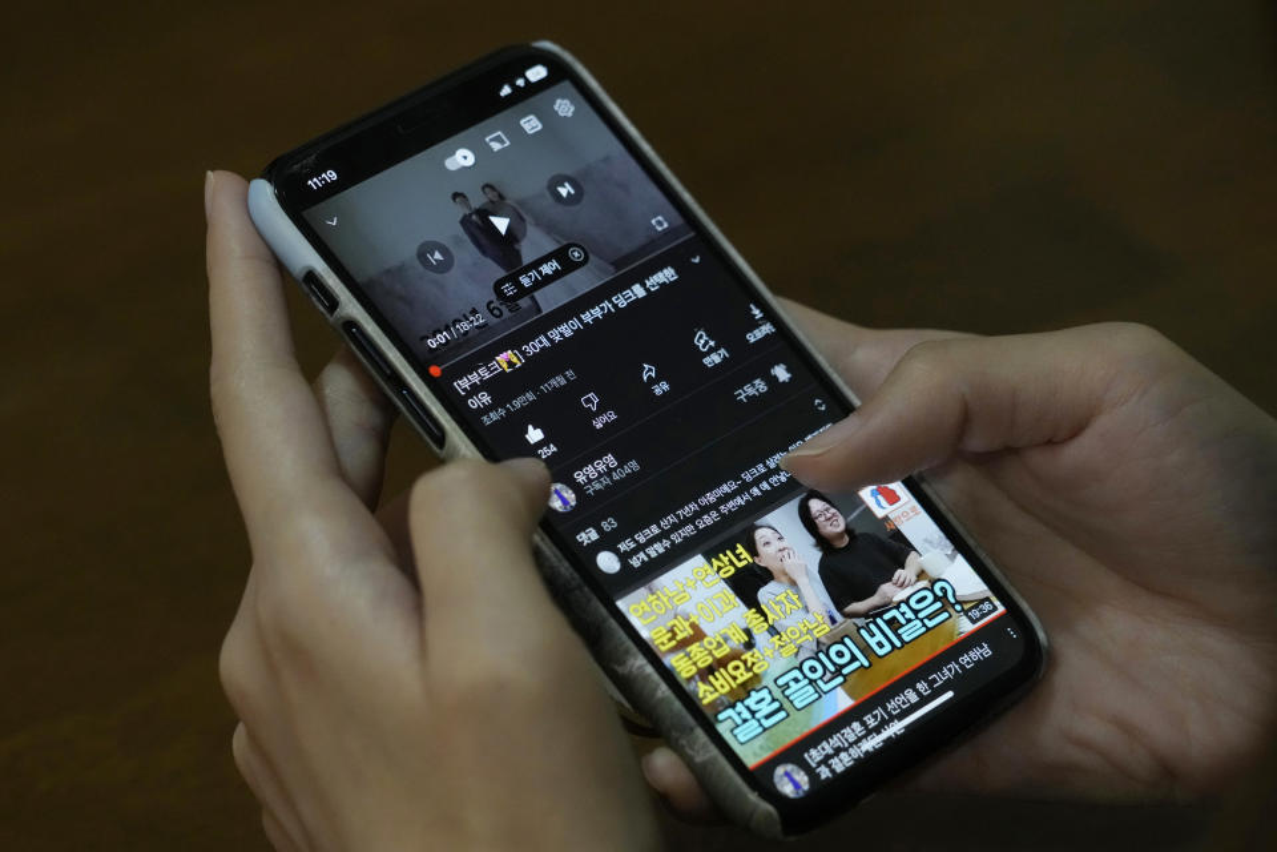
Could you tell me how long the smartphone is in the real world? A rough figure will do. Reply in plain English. It comes to about 15 cm.
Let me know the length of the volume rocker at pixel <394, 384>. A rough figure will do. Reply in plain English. About 3 cm.
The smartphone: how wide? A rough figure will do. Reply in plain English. My estimate is 8 cm.
